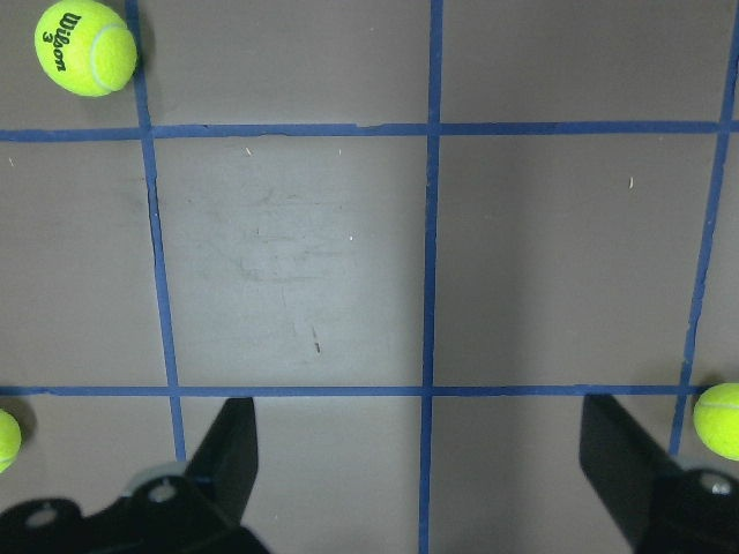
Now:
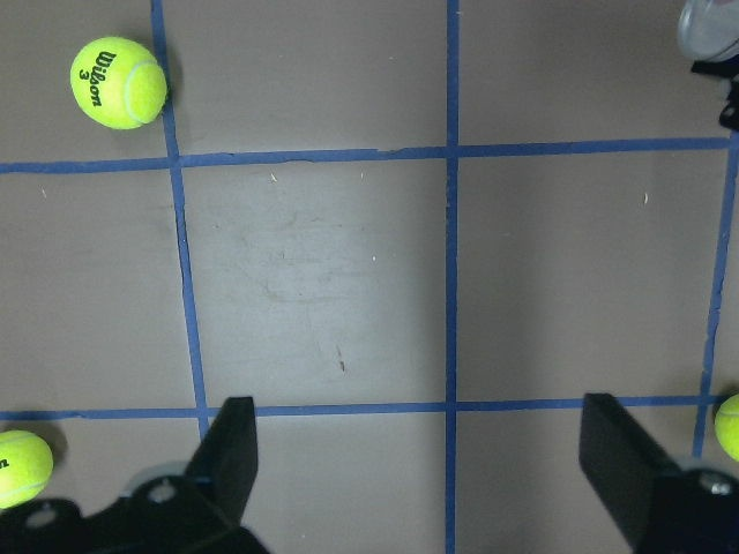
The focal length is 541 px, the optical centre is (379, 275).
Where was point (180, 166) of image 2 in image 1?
[152, 137]
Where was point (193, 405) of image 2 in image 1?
[165, 384]
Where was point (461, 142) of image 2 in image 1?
[443, 119]
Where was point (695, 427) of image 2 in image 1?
[674, 417]
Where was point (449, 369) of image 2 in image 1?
[426, 353]
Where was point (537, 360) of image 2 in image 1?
[516, 346]
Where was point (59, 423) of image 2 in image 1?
[27, 398]
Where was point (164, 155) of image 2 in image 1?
[135, 125]
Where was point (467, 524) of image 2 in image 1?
[441, 509]
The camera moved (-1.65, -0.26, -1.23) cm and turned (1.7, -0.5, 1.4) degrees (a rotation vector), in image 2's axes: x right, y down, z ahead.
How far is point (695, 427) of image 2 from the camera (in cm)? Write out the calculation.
Same point in image 1: (674, 417)
Lens distortion: small
Corrected for the turn = (674, 417) rotated by (-1.7, 0.5, -1.4) degrees = (686, 428)
Disparity in x = 686 - 695 = -9 px, too small to triangulate
Estimated depth ≈ 52.0 cm
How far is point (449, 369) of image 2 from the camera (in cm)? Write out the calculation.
Same point in image 1: (426, 353)
Lens distortion: small
Corrected for the turn = (426, 353) rotated by (-1.7, 0.5, -1.4) degrees = (433, 368)
Disparity in x = 433 - 449 = -16 px
Pixels from centre = 433 - 379 = 54 px
Depth = (focal length × move right - pixels from centre × move ahead) / disparity = (541 × (-1.65) - 54 × (-1.23)) / (-16) = (-892.65 - (-66.42)) / (-16) = -826.23 / (-16) = 51.6 cm
